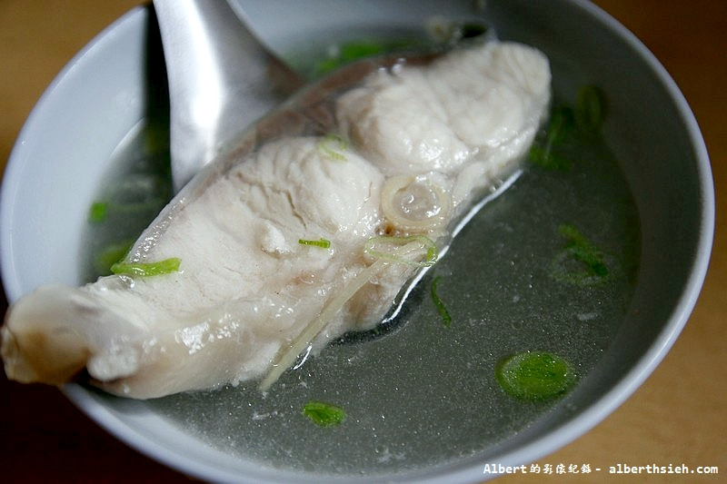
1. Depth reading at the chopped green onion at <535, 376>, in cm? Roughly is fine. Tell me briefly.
20 cm from the camera.
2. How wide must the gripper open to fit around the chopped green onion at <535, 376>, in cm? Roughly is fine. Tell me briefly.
Roughly 1 cm.
